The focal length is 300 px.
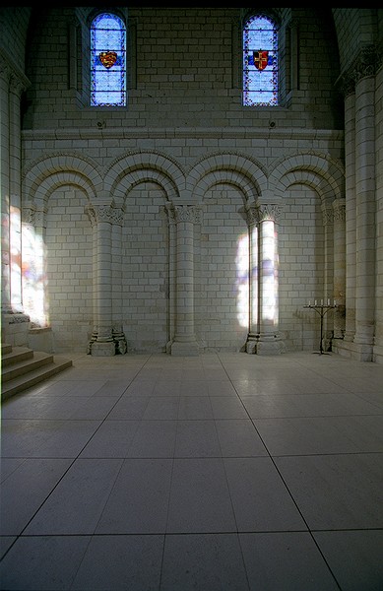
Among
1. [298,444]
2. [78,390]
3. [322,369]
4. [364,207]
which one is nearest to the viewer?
[298,444]

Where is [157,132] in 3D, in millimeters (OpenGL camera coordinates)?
(-860, 4065, -7578)

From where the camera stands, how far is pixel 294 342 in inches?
315

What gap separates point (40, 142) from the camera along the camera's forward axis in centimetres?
767

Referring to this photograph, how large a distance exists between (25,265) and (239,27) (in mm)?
8236

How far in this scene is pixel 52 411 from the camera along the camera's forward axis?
12.0 ft

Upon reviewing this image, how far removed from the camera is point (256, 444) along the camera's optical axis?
9.09ft

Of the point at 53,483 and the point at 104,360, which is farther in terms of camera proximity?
the point at 104,360

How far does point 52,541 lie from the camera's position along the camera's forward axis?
5.47 feet

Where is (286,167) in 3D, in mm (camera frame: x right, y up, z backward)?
(2418, 3261, -7770)

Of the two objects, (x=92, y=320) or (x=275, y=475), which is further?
(x=92, y=320)

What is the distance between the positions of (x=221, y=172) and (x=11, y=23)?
5886 mm

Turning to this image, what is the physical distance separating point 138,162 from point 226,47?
3.79 metres

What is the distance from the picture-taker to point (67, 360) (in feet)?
20.7

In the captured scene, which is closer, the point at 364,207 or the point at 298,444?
the point at 298,444

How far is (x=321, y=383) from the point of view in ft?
15.5

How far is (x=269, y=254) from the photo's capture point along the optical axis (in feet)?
24.8

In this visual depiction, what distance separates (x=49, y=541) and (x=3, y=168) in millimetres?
7533

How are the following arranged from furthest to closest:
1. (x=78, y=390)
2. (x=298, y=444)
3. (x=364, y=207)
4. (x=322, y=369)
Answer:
1. (x=364, y=207)
2. (x=322, y=369)
3. (x=78, y=390)
4. (x=298, y=444)

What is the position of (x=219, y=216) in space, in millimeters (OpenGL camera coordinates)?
(726, 2087, -8000)

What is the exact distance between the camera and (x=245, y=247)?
26.2 ft

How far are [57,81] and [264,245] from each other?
680 centimetres

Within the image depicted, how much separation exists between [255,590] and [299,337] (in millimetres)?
7098
